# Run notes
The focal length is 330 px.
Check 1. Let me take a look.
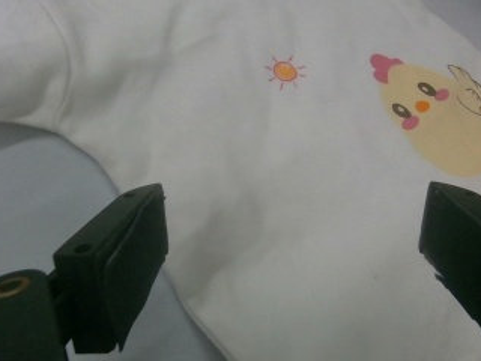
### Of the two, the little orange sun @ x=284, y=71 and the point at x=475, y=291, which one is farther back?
The little orange sun @ x=284, y=71

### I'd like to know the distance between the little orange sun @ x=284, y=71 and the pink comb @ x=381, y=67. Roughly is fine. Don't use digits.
Seven centimetres

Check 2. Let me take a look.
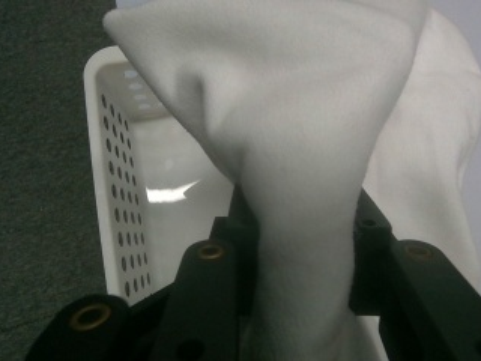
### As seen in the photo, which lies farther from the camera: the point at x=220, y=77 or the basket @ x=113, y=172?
The basket @ x=113, y=172

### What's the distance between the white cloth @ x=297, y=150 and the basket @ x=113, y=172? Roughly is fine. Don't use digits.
Fifteen centimetres

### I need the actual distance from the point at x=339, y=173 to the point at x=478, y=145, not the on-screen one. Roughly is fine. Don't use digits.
Thirty-one centimetres

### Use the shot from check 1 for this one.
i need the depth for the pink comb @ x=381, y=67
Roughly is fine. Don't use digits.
Twenty-one centimetres

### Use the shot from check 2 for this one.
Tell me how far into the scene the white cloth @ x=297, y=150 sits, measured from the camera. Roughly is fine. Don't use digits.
Seven centimetres

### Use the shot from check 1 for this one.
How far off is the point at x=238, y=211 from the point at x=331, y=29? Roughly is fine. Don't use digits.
Fifteen centimetres

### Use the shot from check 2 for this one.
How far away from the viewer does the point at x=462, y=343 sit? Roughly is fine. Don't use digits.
Five centimetres

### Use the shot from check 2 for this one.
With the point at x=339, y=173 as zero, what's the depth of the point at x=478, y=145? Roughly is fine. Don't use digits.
Twenty-three centimetres

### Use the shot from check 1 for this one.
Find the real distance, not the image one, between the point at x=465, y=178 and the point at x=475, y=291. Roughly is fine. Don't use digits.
Fourteen centimetres

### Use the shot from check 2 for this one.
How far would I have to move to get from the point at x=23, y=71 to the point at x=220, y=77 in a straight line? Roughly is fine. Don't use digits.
One hundred eight centimetres

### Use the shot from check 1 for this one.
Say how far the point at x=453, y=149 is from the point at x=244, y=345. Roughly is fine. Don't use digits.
Seventeen centimetres

